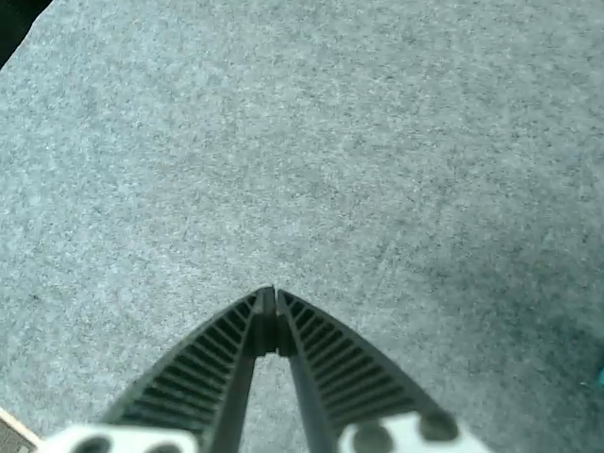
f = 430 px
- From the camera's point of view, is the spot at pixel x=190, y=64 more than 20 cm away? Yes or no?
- yes
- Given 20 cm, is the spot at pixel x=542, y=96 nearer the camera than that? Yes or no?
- no
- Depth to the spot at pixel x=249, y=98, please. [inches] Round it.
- It's roughly 14 in from the lens.
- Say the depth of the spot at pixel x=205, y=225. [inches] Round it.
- Around 13 in.
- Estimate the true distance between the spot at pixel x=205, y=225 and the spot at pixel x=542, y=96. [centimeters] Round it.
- That's roughly 27 cm.
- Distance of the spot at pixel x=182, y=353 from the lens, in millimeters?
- About 99 mm from the camera.
